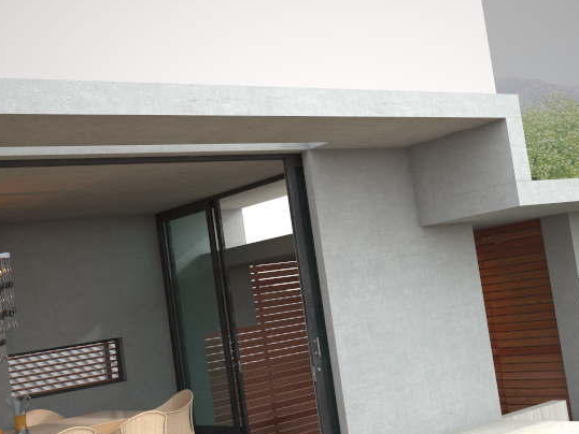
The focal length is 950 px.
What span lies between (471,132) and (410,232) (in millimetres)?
1378

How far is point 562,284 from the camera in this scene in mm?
12505

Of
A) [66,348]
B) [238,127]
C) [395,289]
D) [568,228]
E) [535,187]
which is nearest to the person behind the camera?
[238,127]

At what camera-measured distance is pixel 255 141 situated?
355 inches

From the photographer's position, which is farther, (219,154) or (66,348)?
(66,348)

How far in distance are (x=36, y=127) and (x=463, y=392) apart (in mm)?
5911

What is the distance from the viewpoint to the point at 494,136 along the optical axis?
9.74 metres

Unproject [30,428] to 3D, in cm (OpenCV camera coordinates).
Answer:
(-275, 225, 1039)

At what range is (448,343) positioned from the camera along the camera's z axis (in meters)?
10.7

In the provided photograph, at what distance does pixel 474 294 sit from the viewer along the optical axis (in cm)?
1109

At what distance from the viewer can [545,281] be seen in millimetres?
13049

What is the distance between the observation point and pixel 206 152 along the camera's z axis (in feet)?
30.4

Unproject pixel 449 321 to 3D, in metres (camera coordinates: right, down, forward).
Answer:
(1.83, 1.20, 10.79)

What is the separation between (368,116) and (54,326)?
6498 millimetres

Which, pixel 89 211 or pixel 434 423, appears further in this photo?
pixel 89 211

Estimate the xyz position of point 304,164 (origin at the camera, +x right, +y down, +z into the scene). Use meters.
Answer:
(0.16, -0.55, 10.04)

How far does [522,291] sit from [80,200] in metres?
6.22

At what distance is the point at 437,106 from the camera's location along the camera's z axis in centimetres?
904

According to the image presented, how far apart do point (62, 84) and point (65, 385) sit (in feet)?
24.1

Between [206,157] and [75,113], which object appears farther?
[206,157]

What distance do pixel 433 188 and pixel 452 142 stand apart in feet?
1.95

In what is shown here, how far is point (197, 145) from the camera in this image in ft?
30.1

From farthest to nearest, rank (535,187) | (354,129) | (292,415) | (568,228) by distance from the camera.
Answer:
(292,415), (568,228), (535,187), (354,129)
